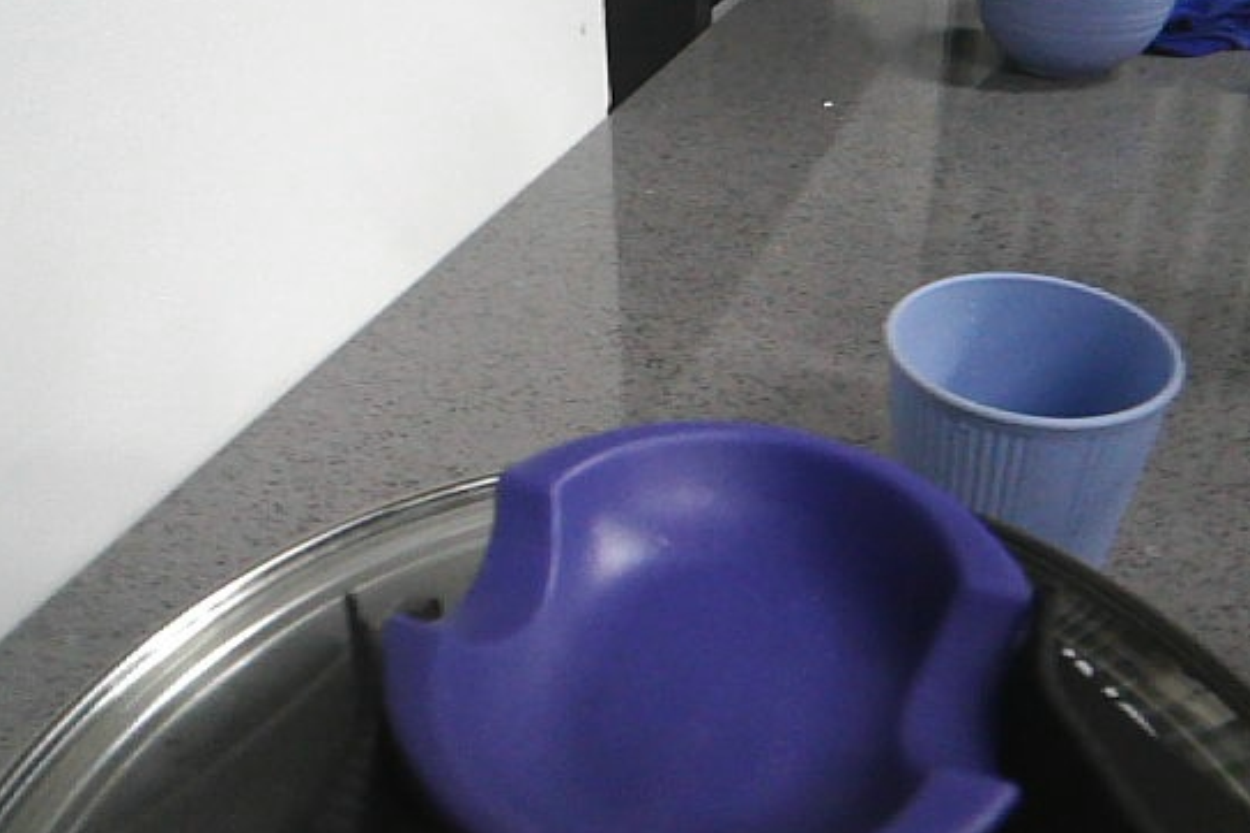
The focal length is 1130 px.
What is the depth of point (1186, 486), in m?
0.44
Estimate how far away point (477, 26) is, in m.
0.54
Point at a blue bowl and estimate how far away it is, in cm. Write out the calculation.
Location: (1069, 8)
Opposite edges: (979, 9), (1170, 9)
Size in pixels = 1170 − 979 = 191 px
Physical size ≈ 11.7 cm
Distance = focal length × physical size ÷ size in pixels = 1130 × 11.7 ÷ 191 = 69.2 cm
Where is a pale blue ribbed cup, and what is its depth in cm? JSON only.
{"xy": [1032, 387], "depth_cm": 35.6}
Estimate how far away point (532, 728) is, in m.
0.10
